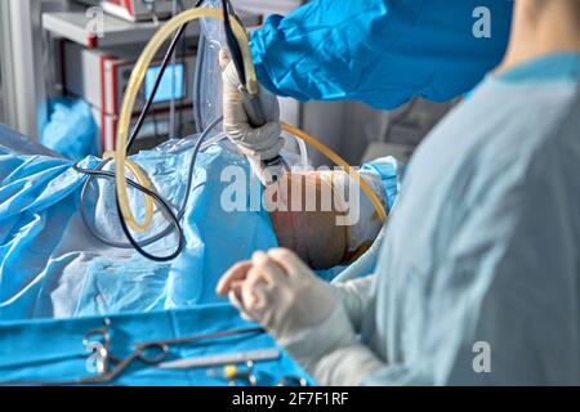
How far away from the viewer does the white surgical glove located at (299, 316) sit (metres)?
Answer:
1.61 meters.
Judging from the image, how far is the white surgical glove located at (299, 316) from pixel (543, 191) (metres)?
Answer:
0.36 meters.
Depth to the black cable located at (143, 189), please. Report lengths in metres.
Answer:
2.18 meters.
